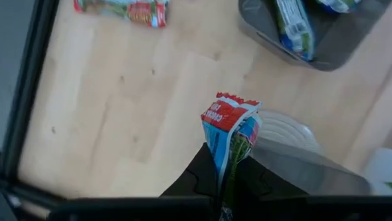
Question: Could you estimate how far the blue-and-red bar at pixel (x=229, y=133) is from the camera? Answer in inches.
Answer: 3.2

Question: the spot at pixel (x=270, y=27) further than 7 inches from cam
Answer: yes

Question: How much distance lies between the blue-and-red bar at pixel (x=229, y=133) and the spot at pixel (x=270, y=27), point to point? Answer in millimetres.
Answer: 274

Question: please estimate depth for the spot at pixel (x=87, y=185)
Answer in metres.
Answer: 0.364

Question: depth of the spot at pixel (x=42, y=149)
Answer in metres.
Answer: 0.357

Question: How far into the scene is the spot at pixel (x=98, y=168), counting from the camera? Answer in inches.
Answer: 14.1

